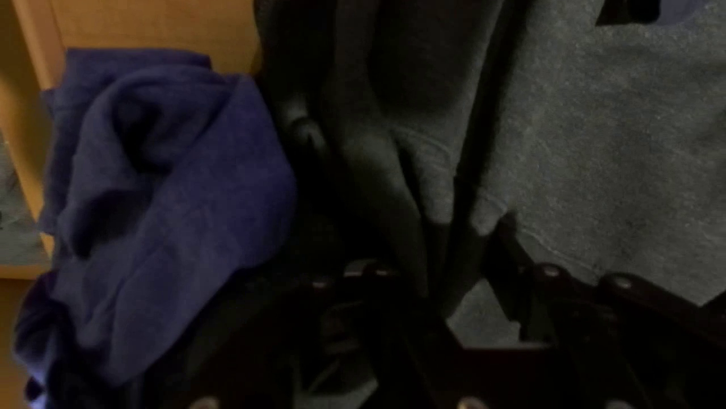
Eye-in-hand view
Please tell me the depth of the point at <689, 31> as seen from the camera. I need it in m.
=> About 0.179 meters
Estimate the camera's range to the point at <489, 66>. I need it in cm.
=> About 15.8 centimeters
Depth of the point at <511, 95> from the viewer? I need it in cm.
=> About 15.7 centimeters
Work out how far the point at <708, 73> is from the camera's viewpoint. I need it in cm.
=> About 18.5 centimeters
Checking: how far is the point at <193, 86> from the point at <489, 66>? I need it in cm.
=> About 10.7 centimeters
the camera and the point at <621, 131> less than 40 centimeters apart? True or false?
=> True
